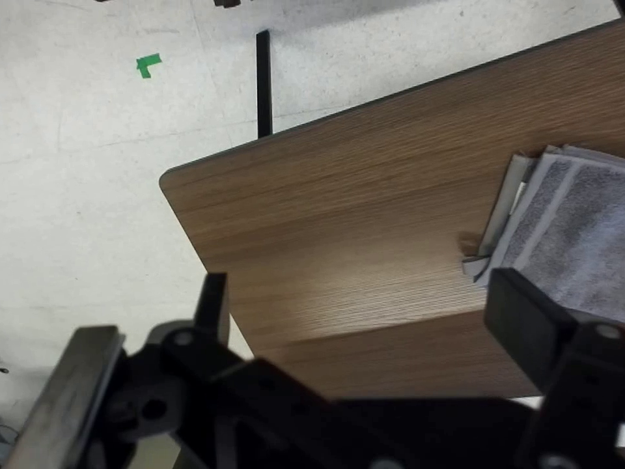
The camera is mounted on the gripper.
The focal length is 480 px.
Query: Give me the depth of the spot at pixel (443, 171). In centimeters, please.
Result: 54.2
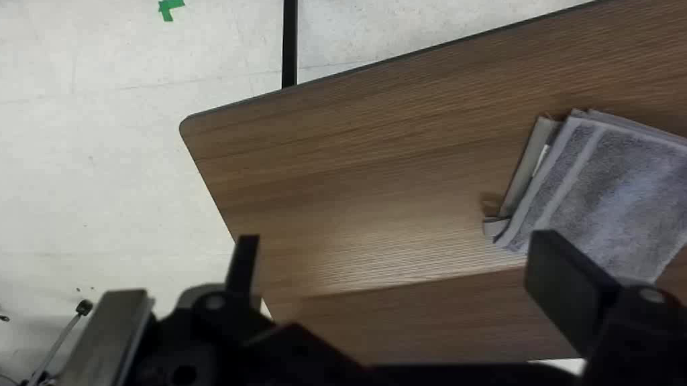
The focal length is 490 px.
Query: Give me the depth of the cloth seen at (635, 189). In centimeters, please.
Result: 51.8
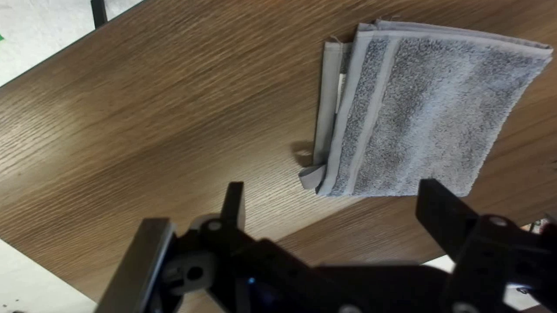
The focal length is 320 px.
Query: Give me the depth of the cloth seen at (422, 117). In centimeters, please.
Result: 30.5
